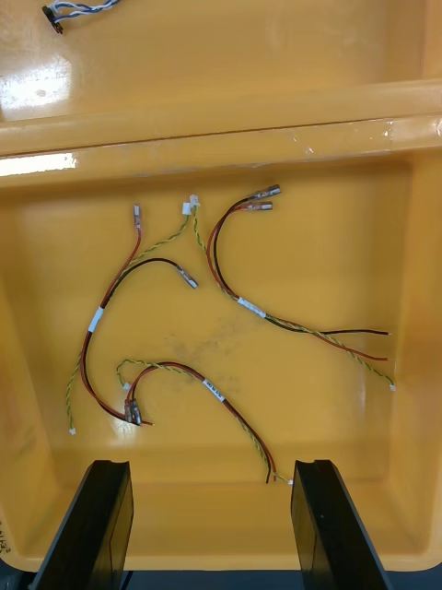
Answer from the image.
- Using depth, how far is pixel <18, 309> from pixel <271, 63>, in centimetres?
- About 25.2 cm.
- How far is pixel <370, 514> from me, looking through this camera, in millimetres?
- About 297 mm.
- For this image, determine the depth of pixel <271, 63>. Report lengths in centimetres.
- About 22.2 cm.
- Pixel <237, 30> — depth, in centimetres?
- About 21.8 cm.
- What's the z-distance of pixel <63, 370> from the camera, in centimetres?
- About 30.0 cm.
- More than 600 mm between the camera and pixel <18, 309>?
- No.
